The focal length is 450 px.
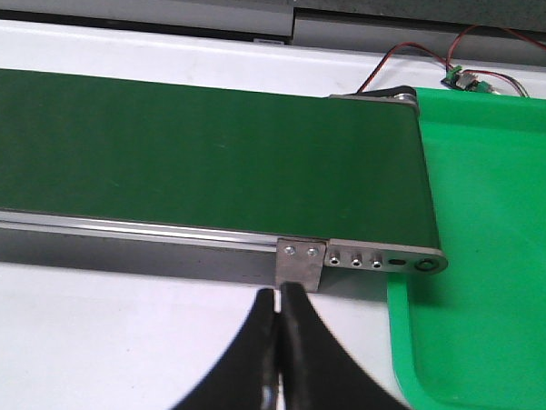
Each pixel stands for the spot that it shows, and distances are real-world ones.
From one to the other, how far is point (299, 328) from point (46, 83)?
37.1 centimetres

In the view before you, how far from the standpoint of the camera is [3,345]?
314mm

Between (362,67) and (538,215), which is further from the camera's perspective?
(362,67)

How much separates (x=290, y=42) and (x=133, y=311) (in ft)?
1.242

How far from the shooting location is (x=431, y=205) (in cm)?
31.8

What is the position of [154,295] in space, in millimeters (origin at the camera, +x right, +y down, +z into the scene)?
(-89, 69, 341)

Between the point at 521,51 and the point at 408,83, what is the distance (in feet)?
0.481

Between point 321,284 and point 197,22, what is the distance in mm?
366

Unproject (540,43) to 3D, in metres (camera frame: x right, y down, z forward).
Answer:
(0.311, -0.188, 0.520)

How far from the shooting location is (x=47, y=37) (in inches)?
21.13

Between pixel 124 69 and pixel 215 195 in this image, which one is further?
pixel 124 69

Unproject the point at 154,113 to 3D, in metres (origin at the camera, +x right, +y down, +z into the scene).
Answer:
(-0.095, -0.074, 0.362)

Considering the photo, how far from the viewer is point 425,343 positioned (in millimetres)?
324

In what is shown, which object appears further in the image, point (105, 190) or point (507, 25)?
point (507, 25)

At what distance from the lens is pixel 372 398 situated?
0.218 feet

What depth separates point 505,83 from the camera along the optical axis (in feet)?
1.684

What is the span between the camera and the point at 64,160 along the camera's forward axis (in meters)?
0.327

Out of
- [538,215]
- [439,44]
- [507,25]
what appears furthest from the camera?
[439,44]

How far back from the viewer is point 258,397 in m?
0.067

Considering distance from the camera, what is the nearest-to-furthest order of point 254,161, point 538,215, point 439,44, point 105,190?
point 105,190
point 254,161
point 538,215
point 439,44

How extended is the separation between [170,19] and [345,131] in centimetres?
30.7

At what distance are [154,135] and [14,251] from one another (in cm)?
14.1

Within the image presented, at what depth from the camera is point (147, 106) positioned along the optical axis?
0.366 metres
